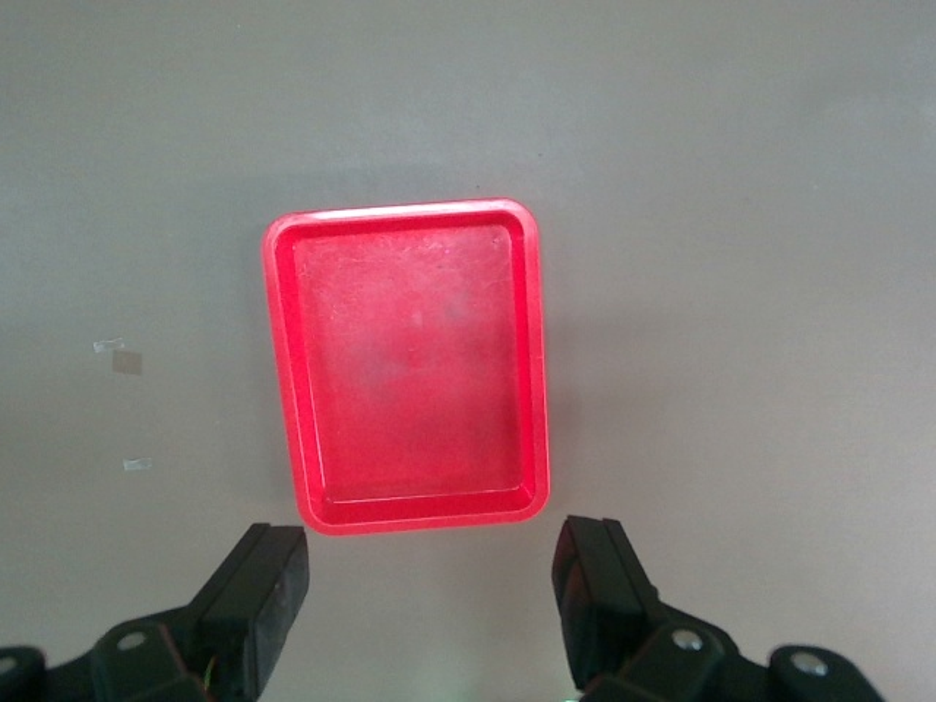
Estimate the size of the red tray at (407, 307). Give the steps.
True span ≈ 33.0 cm
Edges: (397, 207), (420, 528)
Apparent span = √((420 − 397)² + (528 − 207)²) = 322 px
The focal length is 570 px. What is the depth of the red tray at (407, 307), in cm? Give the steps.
Distance from the camera = focal length × true span / apparent span = 570 × 33.0 / 322 = 58.4 cm
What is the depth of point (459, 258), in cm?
57.1
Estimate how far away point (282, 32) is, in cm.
52.6
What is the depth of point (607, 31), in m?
0.532
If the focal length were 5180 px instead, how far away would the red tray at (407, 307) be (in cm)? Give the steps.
Distance from the camera = focal length × true span / apparent span = 5180 × 33.0 / 322 = 530.9 cm
